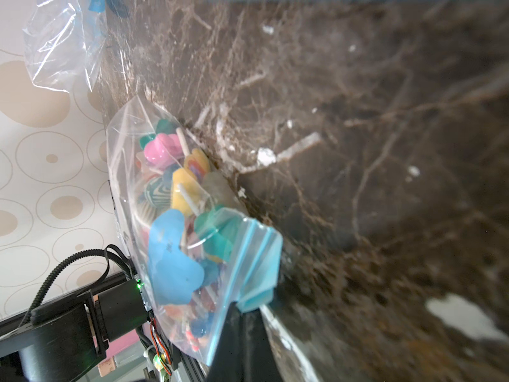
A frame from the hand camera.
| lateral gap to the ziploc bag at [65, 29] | 7 in left |
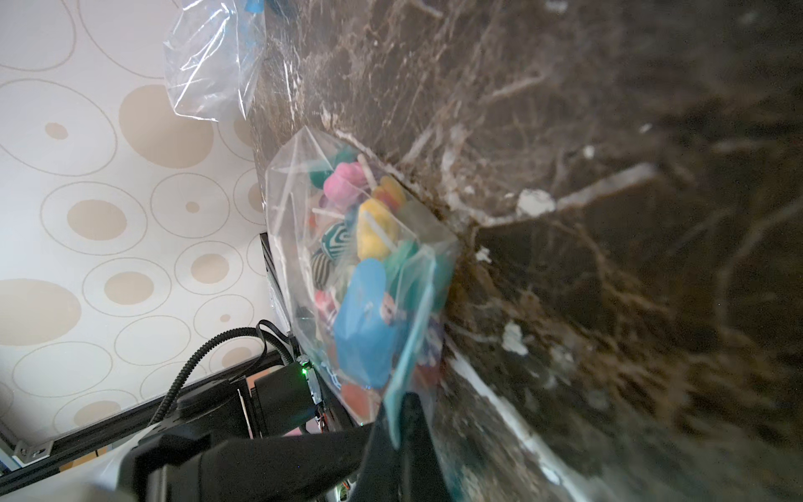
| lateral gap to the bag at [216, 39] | 5 in left |
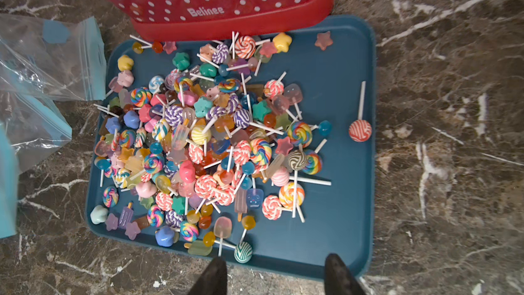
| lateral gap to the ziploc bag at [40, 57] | 12 in left |
